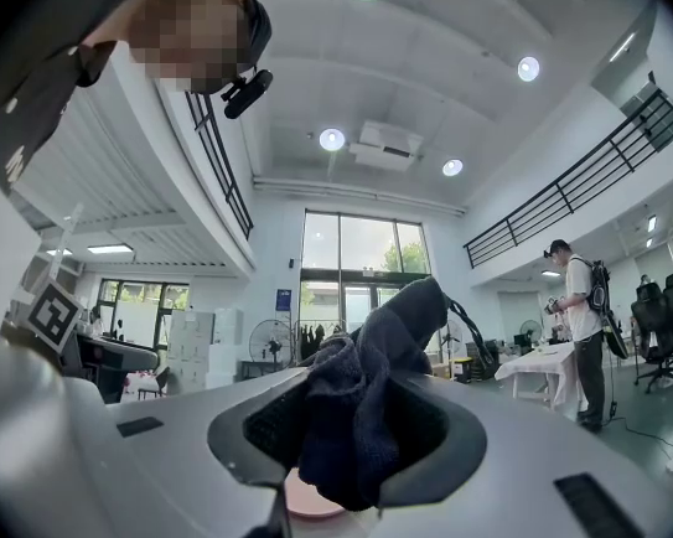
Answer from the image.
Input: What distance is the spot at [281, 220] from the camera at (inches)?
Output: 171.8 inches
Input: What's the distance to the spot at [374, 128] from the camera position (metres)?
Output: 3.387 metres
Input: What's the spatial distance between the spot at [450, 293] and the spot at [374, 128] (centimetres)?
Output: 423.8 centimetres
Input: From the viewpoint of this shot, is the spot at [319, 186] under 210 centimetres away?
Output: No
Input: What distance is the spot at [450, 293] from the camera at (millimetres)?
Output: 4268 millimetres
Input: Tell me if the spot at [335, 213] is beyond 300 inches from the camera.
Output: No
